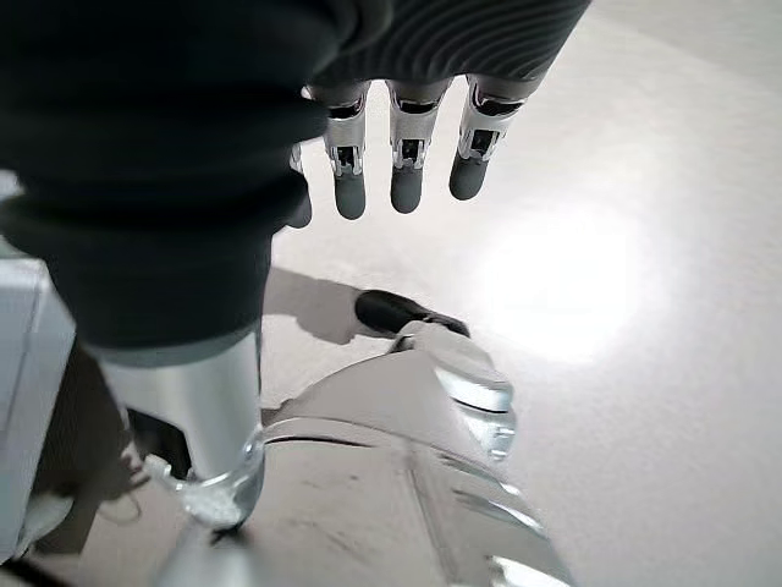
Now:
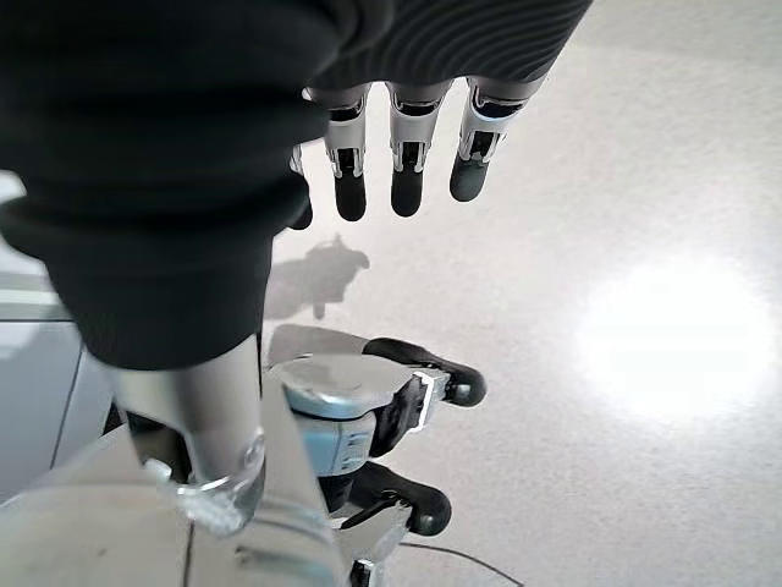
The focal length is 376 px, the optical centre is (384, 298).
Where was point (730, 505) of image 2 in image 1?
[633, 417]
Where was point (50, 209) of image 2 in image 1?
on the gripper
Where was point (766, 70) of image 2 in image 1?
[744, 63]
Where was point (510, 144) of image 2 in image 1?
hidden
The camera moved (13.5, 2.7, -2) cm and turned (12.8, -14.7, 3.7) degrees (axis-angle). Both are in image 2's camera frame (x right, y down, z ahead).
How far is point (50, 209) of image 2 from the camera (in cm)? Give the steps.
Same point in image 1: it moves with the camera, so can't triangulate
Depth by eye ≈ 4.4 cm
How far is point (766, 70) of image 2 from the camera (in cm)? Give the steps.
Same point in image 1: (744, 63)
Lens distortion: too large to triangulate
Depth by eye ≈ 46.3 cm
